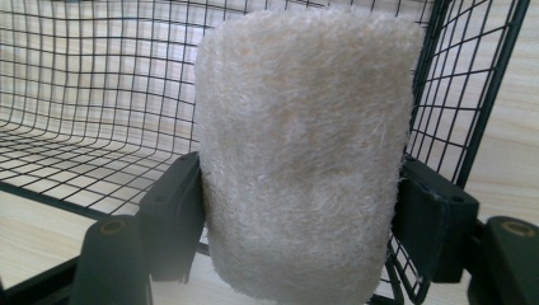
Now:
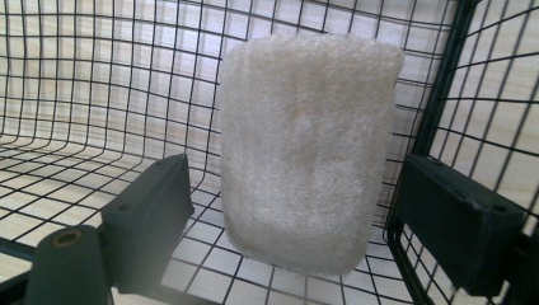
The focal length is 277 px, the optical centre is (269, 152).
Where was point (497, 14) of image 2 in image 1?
[458, 39]
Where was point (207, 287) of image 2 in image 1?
hidden
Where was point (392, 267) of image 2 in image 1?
hidden
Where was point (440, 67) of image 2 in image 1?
[414, 81]
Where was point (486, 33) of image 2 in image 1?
[450, 53]
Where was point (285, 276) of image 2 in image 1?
hidden
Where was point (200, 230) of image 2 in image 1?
hidden
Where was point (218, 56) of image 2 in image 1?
hidden
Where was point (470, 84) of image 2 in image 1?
[440, 94]
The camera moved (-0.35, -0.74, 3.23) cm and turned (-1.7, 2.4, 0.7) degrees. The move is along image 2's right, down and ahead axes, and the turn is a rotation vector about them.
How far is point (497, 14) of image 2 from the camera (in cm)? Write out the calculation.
Match in image 1: (458, 39)
Lens distortion: small
Without the rotation = (458, 39) rotated by (1.7, -2.4, -0.7) degrees = (442, 30)
Shift in x = 442 − 497 = -55 px
Pixels from centre = 442 − 269 = 173 px
Depth = (focal length × move right − pixels from centre × move ahead) ÷ shift = (277 × (-0.35) − 173 × 3.23) ÷ (-55) = (-96.95 − 558.79) ÷ (-55) = -655.74 ÷ (-55) = 11.9 cm
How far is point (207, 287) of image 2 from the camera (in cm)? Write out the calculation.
Match in image 1: hidden, so can't triangulate
Depth ≈ 18.1 cm
